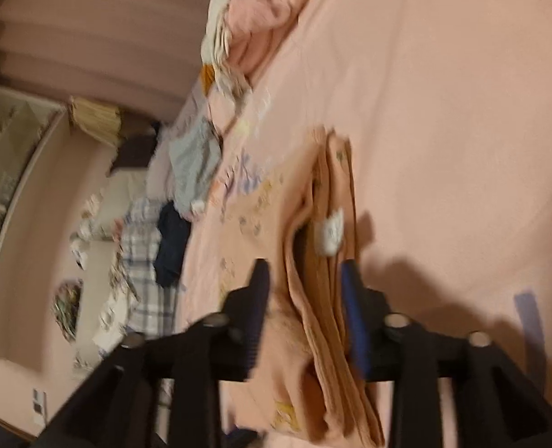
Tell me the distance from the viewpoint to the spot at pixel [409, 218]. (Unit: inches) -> ~5.0 inches
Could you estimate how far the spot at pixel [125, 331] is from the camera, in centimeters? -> ~89.0 centimeters
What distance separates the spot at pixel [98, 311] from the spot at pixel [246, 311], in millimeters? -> ~1297 millimeters
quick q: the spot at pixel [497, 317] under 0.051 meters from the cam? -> No
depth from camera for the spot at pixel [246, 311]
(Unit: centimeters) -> ~8.8 centimeters
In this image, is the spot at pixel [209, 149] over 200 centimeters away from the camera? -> No
